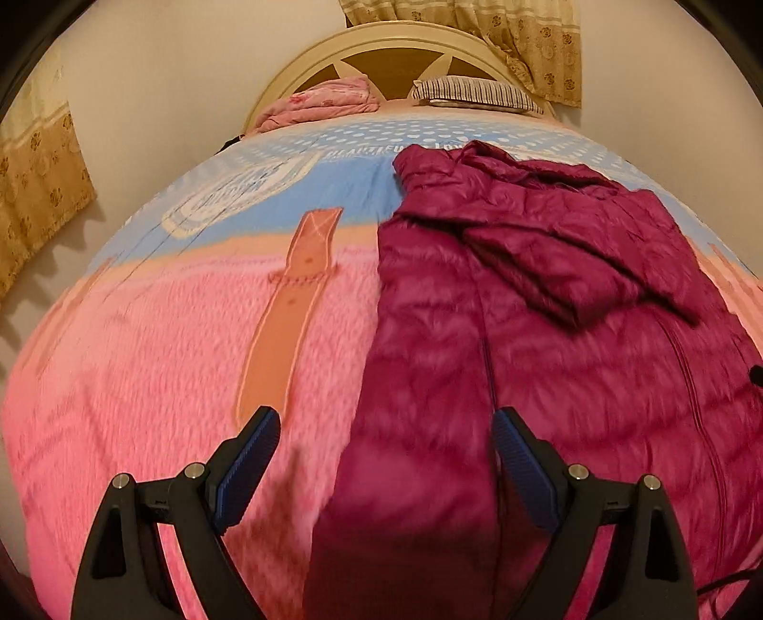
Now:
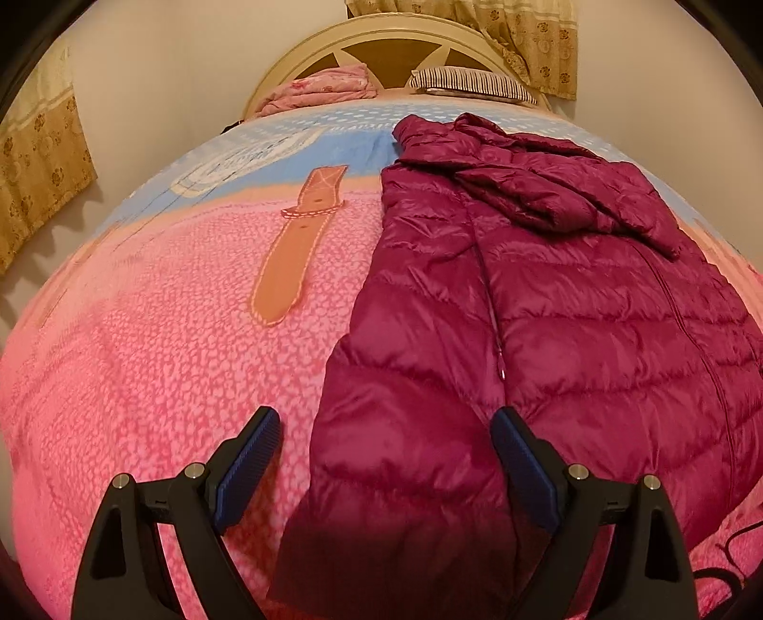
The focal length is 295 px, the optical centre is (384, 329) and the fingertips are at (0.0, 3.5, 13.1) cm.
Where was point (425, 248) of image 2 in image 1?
[426, 359]
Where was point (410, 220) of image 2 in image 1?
[410, 309]
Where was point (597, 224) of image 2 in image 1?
[622, 300]
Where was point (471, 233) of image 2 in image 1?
[480, 327]
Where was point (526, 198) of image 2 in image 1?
[547, 279]
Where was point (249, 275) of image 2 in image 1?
[233, 373]
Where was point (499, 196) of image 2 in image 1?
[514, 270]
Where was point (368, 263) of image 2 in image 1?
[362, 367]
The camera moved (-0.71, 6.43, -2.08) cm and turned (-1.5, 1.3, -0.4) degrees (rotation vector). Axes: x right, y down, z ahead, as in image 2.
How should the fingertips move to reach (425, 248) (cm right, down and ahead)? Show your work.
Match in image 1: (426, 359)
Lens distortion: small
With the camera's turn undone = (426, 359) rotated by (1.5, -1.3, 0.4) degrees = (419, 351)
Disparity in y = 351 - 248 = 103 px
Pixels from centre = 351 - 329 = 22 px
Depth = (focal length × move down - pixels from centre × move ahead) / disparity = (295 × 6.43 - 22 × (-2.08)) / 103 = (1896.85 - (-45.76)) / 103 = 1942.61 / 103 = 18.9 cm
Right of the camera = (x - centre x) × depth / focal length = (425 - 384) × 18.9 / 295 = 2.6 cm
Down from the camera = (y - centre y) × depth / focal length = (248 - 329) × 18.9 / 295 = -5.2 cm
From the fingertips = (right, down, depth) - fingertips = (2.6, -5.2, 18.9) - (0.0, 3.5, 13.1) = (2.6, -8.7, 5.8) cm
Between the fingers? no
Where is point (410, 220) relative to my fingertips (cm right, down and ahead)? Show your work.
Match in image 1: (410, 309)
Lens distortion: too large to triangulate
Depth ≈ 20.4 cm
Right of the camera ≈ 1.9 cm
Down from the camera ≈ -7.9 cm
From the fingertips = (right, down, depth) - fingertips = (1.9, -7.9, 20.4) - (0.0, 3.5, 13.1) = (1.9, -11.4, 7.3) cm
Between the fingers? no
